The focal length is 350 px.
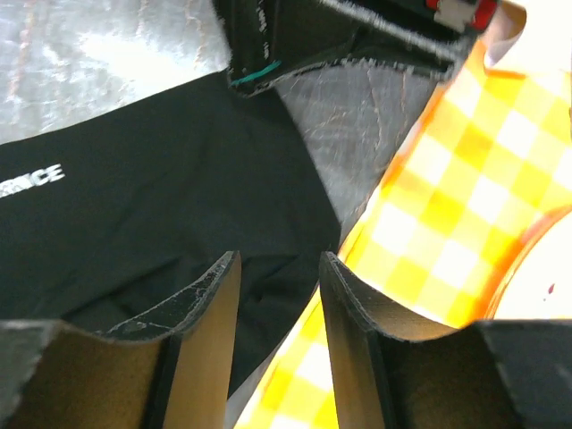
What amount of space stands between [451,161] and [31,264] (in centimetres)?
26.6

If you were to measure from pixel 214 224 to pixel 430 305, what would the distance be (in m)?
0.152

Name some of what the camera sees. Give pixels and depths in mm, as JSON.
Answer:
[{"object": "cloth", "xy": [447, 206], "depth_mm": 230}]

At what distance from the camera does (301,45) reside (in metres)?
0.145

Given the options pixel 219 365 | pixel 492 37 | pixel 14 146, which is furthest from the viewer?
pixel 492 37

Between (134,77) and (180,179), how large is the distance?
0.214 ft

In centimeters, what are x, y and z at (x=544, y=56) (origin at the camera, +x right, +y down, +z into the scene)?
(16.4, -10.0, 21.8)

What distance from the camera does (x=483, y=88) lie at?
231mm

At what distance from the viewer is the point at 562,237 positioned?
9.23 inches

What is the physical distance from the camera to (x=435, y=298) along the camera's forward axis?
0.766 ft

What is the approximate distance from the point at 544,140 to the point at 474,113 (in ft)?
0.193

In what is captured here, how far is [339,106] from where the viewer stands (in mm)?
223

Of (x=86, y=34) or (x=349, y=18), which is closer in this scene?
(x=349, y=18)

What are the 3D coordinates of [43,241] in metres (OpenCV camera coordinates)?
(-0.140, 0.015, 0.201)

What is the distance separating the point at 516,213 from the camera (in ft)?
0.786

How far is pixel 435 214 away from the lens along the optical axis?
0.229 metres

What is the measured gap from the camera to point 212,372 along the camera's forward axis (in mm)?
90

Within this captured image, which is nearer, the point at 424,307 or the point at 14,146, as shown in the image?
the point at 14,146
